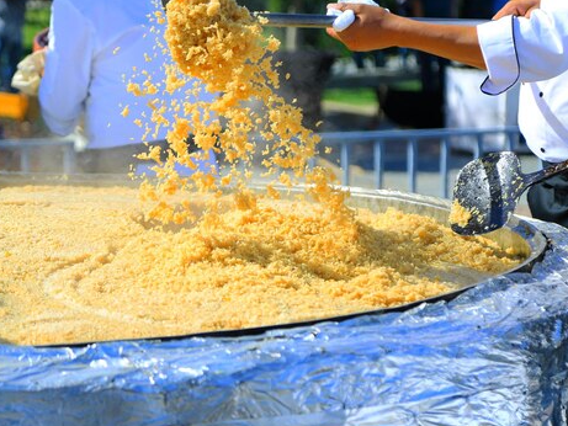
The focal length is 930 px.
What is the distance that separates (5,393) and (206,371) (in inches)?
11.9

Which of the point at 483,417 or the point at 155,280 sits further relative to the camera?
the point at 155,280

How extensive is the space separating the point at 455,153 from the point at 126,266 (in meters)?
7.58

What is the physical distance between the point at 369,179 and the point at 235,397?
241 inches

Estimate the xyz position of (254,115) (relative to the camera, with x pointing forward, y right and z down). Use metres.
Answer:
(2.43, -0.08, -0.25)

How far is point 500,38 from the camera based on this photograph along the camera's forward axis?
213 cm

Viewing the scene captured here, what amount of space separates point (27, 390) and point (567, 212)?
1.73m

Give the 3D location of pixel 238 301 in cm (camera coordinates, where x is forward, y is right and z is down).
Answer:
(180, -9, 17)

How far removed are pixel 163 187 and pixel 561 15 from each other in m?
1.04

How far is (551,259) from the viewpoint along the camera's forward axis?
2116 mm

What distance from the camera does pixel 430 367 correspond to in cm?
154

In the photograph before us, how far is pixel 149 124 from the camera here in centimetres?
329

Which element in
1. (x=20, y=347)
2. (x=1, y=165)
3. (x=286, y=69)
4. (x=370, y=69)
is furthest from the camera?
(x=370, y=69)

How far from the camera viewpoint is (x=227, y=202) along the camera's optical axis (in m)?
2.59

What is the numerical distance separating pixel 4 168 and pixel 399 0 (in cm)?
1006

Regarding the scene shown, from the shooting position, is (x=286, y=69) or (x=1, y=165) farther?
(x=286, y=69)

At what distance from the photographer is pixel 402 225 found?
7.79 feet

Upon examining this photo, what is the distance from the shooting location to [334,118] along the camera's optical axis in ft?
37.6

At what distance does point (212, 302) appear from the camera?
70.8 inches

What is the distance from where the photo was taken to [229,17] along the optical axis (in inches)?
85.3

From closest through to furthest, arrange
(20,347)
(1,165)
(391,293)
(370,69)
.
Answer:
1. (20,347)
2. (391,293)
3. (1,165)
4. (370,69)

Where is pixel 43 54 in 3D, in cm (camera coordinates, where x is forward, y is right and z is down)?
(358, -93, -61)

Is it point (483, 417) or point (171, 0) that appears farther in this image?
point (171, 0)
